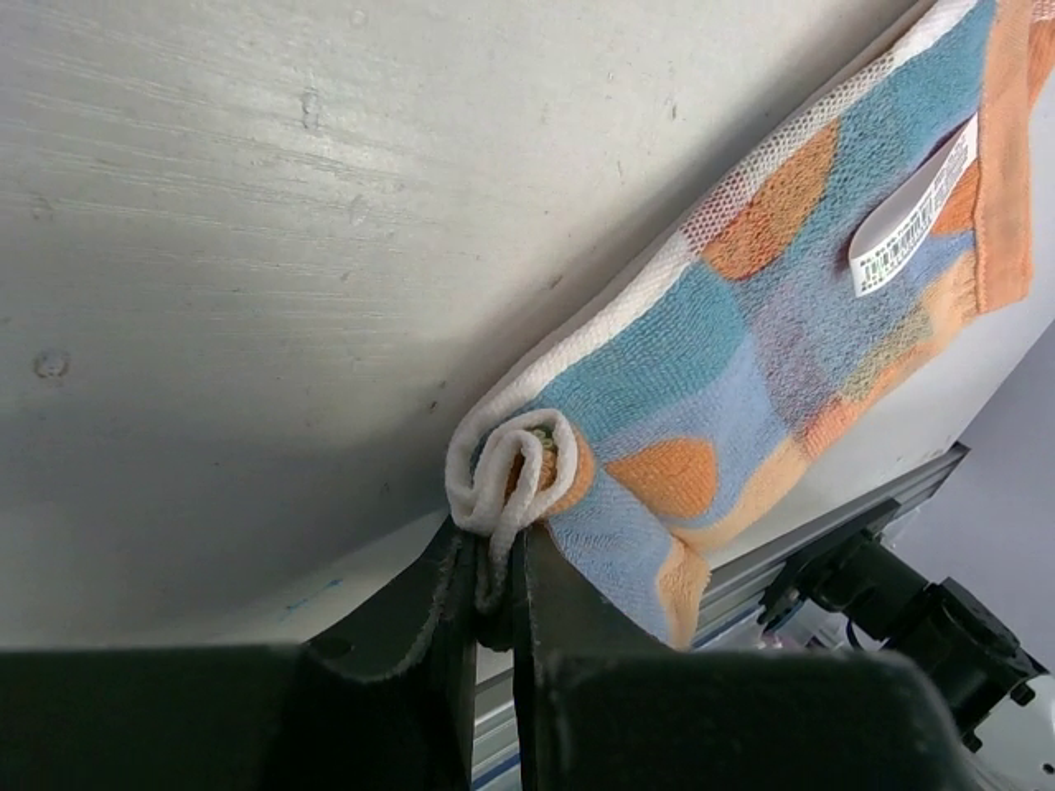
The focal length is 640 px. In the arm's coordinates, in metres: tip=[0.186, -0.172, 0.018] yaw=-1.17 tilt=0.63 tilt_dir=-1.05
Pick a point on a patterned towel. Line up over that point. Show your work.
Patterned towel: pixel (671, 412)
Spot straight below the gripper: (474, 474)
Error right in the image ≈ 0.043 m
Error up in the image ≈ 0.012 m
Image right, in the arm's axes = (cos(yaw), sin(yaw)) = (cos(-1.17), sin(-1.17)) = (0.390, -0.921)
Image up, in the arm's axes = (-sin(yaw), cos(yaw)) = (0.921, 0.390)
Move = error right × image right + error up × image up = 0.043 × (0.390, -0.921) + 0.012 × (0.921, 0.390) = (0.028, -0.035) m
New position = tip + move = (0.186, -0.172) + (0.028, -0.035) = (0.214, -0.207) m
Distance to move = √(0.028² + (-0.035)²) = 0.045 m
Already lined up (within 0.02 m)? 0.045 ≥ 0.02, so no
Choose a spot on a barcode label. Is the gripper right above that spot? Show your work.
Barcode label: pixel (895, 229)
Spot straight below the gripper: (474, 474)
Error right in the image ≈ 0.112 m
Error up in the image ≈ 0.042 m
Image right, in the arm's axes = (cos(yaw), sin(yaw)) = (cos(-1.17), sin(-1.17)) = (0.390, -0.921)
Image up, in the arm's axes = (-sin(yaw), cos(yaw)) = (0.921, 0.390)
Move = error right × image right + error up × image up = 0.112 × (0.390, -0.921) + 0.042 × (0.921, 0.390) = (0.082, -0.087) m
New position = tip + move = (0.186, -0.172) + (0.082, -0.087) = (0.268, -0.259) m
Distance to move = √(0.082² + (-0.087)²) = 0.120 m
Lined up (within 0.02 m)? 0.120 ≥ 0.02, so no
